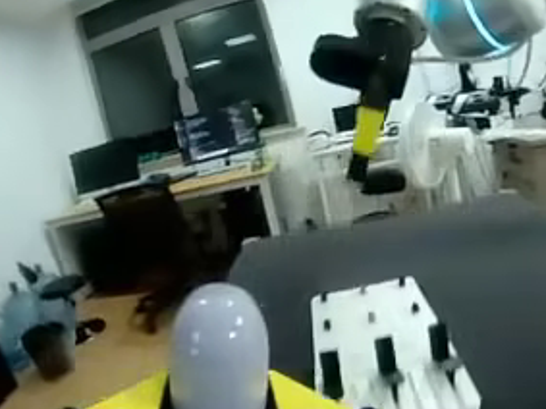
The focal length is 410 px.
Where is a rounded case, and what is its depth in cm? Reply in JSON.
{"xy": [220, 365], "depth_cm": 8.8}
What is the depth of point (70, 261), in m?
2.987
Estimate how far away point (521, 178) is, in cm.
145.5
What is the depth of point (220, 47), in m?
3.043
